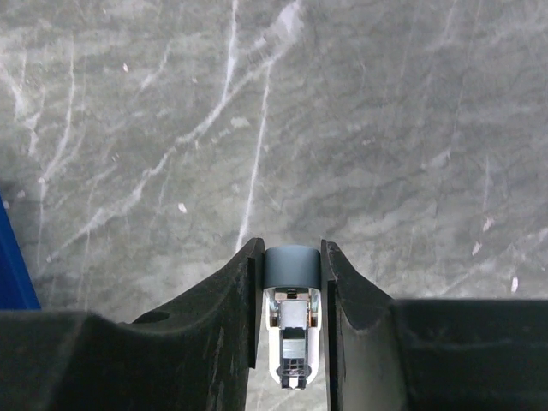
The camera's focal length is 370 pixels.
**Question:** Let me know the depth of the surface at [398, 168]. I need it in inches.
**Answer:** 7.5 in

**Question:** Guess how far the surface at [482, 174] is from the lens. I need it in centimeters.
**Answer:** 18.8 cm

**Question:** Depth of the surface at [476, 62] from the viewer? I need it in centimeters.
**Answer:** 17.8 cm

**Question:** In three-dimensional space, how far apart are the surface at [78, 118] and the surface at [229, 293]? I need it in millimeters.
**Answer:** 153 mm

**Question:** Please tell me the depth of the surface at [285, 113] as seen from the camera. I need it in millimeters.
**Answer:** 190 mm

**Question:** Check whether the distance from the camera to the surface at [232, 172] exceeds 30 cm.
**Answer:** no

